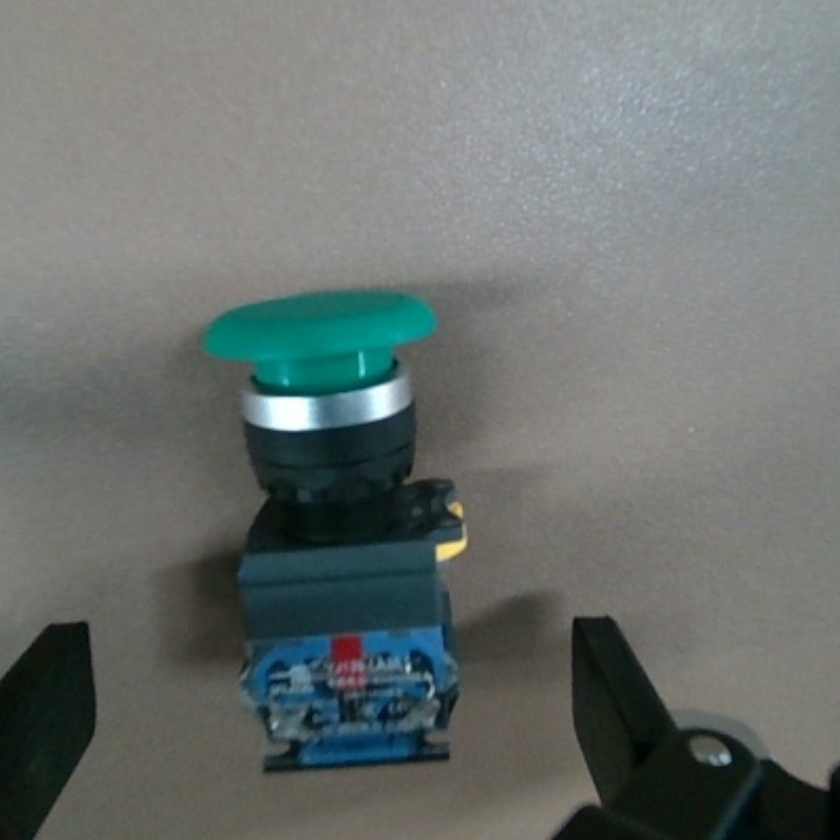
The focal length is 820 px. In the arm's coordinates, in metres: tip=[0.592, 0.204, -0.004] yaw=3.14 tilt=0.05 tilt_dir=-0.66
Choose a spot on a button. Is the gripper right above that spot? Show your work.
Button: pixel (332, 524)
Where the gripper would land: (333, 634)
Error right in the image ≈ 0.003 m
Error up in the image ≈ 0.031 m
Image right, in the arm's axes = (cos(yaw), sin(yaw)) = (cos(3.14), sin(3.14)) = (-1.000, 0.002)
Image up, in the arm's axes = (-sin(yaw), cos(yaw)) = (-0.002, -1.000)
Move = error right · image right + error up · image up = 0.003 · (-1.000, 0.002) + 0.031 · (-0.002, -1.000) = (-0.003, -0.031) m
New position = tip + move = (0.592, 0.204) + (-0.003, -0.031) = (0.589, 0.173) m
Length of the move = √((-0.003)² + (-0.031)²) = 0.031 m
Lined up (within 0.02 m)? 0.031 ≥ 0.02, so no
